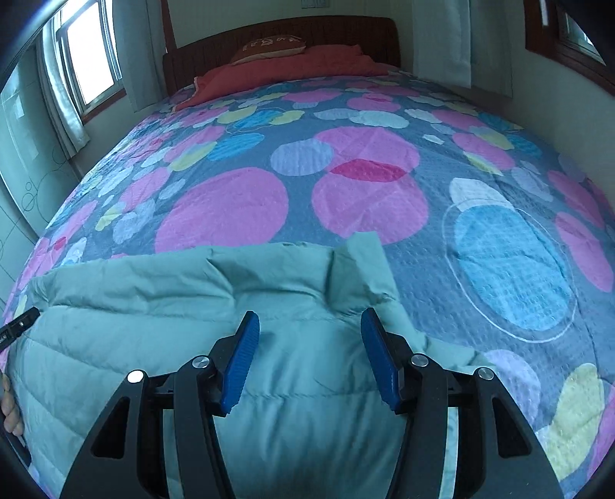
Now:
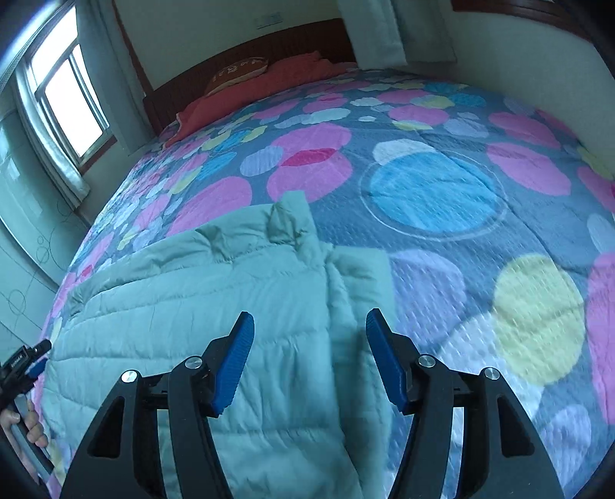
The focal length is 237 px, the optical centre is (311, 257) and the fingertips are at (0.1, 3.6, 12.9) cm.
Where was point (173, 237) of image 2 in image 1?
[171, 256]
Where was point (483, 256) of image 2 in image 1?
[556, 364]
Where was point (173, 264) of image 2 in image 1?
[170, 305]
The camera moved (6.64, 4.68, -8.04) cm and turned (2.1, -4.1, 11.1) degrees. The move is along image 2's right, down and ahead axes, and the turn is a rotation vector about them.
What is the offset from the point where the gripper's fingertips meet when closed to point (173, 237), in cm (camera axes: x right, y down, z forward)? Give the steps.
Same point in image 1: (171, 256)
Lens distortion: too large to triangulate
Estimated depth ~ 22.9 cm
Right of the camera ~ -15.3 cm
Down from the camera ~ -2.3 cm
Offset = (right, down, depth) - fingertips = (-15.3, -2.3, 22.9) - (0.1, 3.6, 12.9) = (-15.4, -5.9, 10.0) cm
Between the fingers? no
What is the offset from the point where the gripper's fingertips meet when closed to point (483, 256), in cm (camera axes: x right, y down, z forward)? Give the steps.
Same point in image 1: (556, 364)
Lens distortion: too large to triangulate
Estimated depth ~ 15.2 cm
Right of the camera ~ 13.7 cm
Down from the camera ~ -0.1 cm
Offset = (right, down, depth) - fingertips = (13.7, -0.1, 15.2) - (0.1, 3.6, 12.9) = (13.6, -3.7, 2.3) cm
Between the fingers? no
